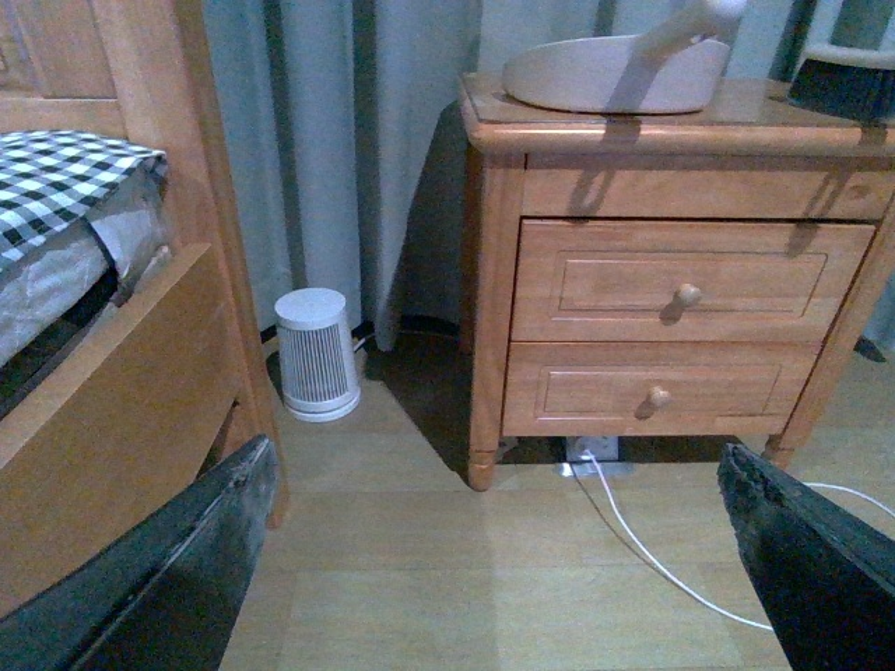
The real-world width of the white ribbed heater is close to 119 mm.
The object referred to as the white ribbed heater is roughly 220 mm long.
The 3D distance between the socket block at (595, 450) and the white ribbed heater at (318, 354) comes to 453 mm.
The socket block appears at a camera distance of 859 mm.
